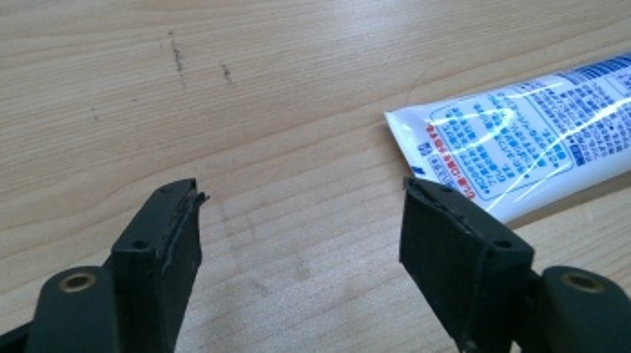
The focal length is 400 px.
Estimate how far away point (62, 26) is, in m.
0.211
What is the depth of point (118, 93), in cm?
18.6
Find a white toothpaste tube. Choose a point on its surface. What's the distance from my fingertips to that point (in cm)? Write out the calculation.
Where the fingertips would meet: at (293, 210), depth ≈ 11.4 cm
White toothpaste tube: at (523, 143), depth ≈ 14.3 cm
Ahead = object depth - fingertip depth = 14.3 - 11.4 = 2.9 cm
Right of the fingertips ≈ 8.7 cm
Down from the fingertips ≈ -2.2 cm
Total distance = √(ahead² + right² + down²) = √(2.9² + 8.7² + (-2.2)²) = 9.4 cm
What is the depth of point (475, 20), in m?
0.202
